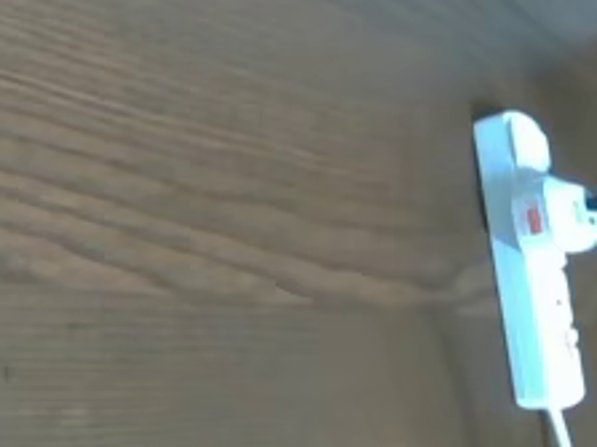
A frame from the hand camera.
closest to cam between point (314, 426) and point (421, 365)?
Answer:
point (314, 426)
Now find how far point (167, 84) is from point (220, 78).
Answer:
~42 millimeters
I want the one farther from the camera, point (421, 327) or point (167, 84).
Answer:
point (421, 327)
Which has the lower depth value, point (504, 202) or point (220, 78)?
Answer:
point (220, 78)
